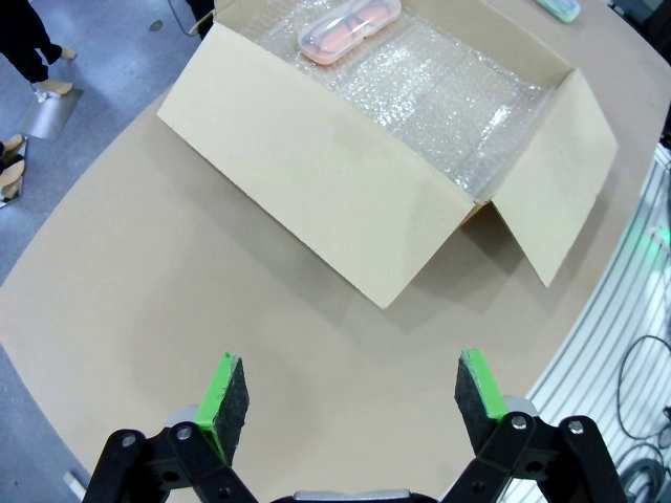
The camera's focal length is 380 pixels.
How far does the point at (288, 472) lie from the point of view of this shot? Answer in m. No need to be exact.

0.36

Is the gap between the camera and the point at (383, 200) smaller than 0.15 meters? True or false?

False.

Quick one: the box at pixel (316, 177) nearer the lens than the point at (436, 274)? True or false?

True.

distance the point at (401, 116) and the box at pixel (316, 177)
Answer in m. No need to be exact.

0.15

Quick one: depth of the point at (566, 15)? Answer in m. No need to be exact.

0.48

